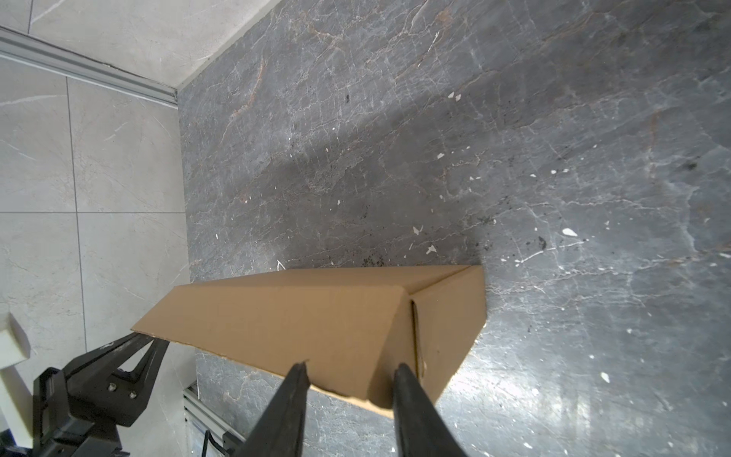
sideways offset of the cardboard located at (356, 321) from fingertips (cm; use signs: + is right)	0.1
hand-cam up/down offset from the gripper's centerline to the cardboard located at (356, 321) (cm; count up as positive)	0.4
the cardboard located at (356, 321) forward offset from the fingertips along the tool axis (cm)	2.1
